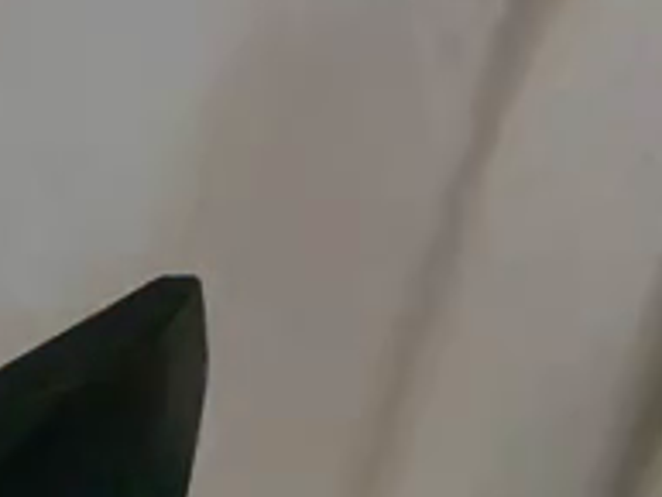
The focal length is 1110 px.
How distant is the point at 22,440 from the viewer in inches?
2.94

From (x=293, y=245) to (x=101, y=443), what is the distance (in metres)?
0.13

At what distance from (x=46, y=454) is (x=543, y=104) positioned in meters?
0.16

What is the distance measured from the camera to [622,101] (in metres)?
0.22

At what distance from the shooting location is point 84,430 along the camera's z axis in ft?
0.27

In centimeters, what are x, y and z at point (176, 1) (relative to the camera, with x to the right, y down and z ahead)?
(-2.9, -4.7, 21.1)

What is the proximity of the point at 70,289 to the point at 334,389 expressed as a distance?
52mm

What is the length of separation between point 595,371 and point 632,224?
1.17 inches

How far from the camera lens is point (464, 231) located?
21.5cm

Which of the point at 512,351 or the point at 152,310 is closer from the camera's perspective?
the point at 152,310

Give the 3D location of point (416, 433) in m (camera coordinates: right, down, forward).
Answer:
(0.017, 0.034, 0.215)

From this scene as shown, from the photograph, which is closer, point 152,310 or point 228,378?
point 152,310

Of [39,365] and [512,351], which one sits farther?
[512,351]

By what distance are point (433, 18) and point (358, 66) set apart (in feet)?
0.06

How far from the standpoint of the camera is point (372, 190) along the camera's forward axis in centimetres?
21.4

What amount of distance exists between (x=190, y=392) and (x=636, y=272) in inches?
5.26

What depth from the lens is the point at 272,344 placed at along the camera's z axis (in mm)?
213

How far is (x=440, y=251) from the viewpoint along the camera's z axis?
8.45 inches

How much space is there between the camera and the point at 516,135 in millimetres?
215

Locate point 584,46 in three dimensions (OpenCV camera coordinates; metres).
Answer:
(0.051, -0.040, 0.216)

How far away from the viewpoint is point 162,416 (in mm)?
97
